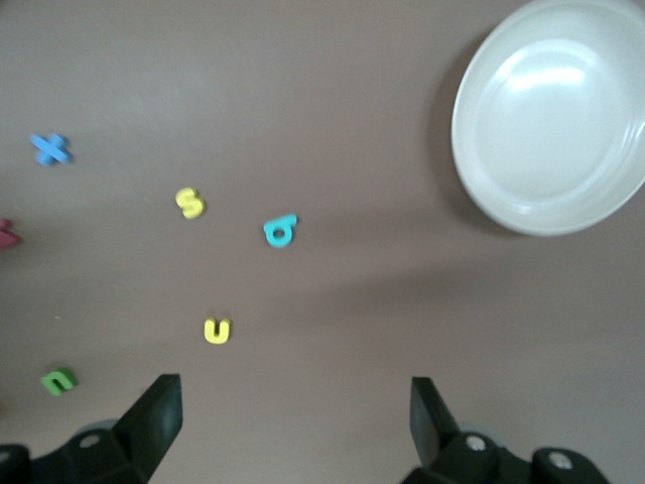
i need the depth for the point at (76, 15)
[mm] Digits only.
324

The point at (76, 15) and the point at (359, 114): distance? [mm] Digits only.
252

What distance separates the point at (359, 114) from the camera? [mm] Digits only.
350

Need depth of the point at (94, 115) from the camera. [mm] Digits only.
341

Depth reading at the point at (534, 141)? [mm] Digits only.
356

